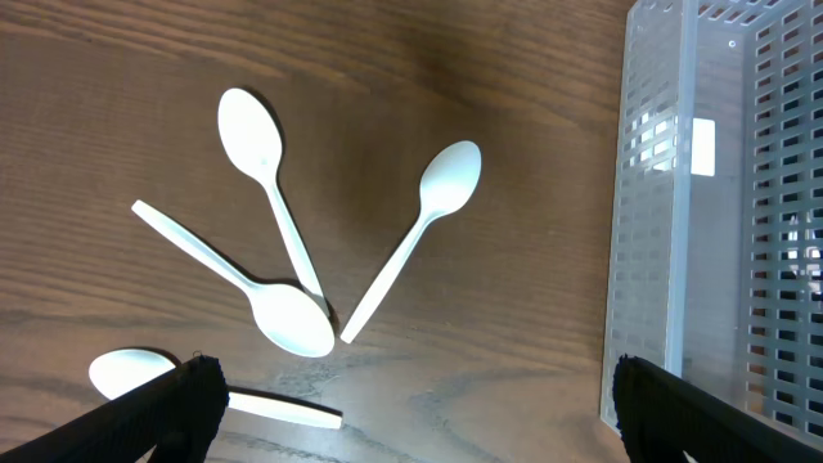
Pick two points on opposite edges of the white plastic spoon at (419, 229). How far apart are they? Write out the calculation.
Physical size ≈ 16.1 cm
Endpoints: (357, 335), (472, 143)
Size in pixels = √((472 - 357)² + (335 - 143)²) = 224 px
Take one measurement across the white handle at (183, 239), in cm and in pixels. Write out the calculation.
Physical size ≈ 9.8 cm
Endpoints: (135, 203), (248, 288)
Size in pixels = √((248 - 135)² + (288 - 203)²) = 141 px
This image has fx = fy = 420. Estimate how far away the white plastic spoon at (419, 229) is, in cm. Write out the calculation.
Depth = focal length × physical size / size in pixels = 420 × 16.1 / 224 = 30.2 cm
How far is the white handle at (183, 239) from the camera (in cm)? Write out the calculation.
Depth = focal length × physical size / size in pixels = 420 × 9.8 / 141 = 29.2 cm
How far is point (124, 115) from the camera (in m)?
0.291
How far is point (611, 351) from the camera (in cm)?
29.4
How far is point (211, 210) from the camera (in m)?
0.290
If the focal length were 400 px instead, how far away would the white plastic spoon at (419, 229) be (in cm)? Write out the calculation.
Depth = focal length × physical size / size in pixels = 400 × 16.1 / 224 = 28.8 cm
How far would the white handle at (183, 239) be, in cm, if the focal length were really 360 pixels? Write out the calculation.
Depth = focal length × physical size / size in pixels = 360 × 9.8 / 141 = 25.0 cm
